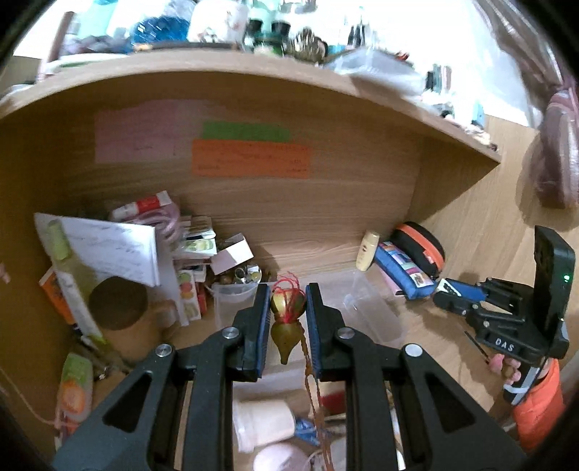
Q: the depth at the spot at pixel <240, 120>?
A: Approximately 30 centimeters
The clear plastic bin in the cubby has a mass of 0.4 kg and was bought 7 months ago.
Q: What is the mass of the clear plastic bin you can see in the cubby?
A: The clear plastic bin has a mass of 0.4 kg.
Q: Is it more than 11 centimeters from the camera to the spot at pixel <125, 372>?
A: Yes
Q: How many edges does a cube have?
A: A cube has 12 edges.
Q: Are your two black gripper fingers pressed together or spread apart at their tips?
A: Spread apart at the tips
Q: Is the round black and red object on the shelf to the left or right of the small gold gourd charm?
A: Right
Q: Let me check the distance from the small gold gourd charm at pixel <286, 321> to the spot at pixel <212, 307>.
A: Approximately 30 centimeters
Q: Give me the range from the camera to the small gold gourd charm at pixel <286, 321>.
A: Approximately 11 centimeters
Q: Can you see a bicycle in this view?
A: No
